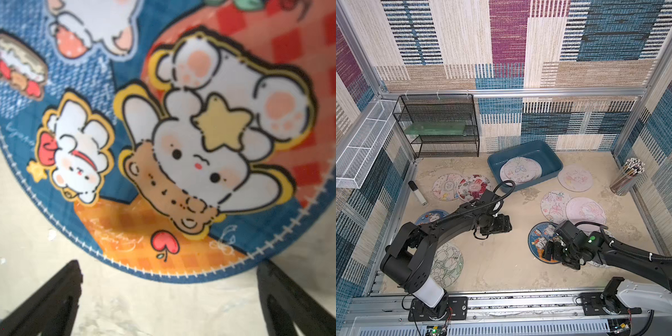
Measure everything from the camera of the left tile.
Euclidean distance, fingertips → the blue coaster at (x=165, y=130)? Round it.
3in
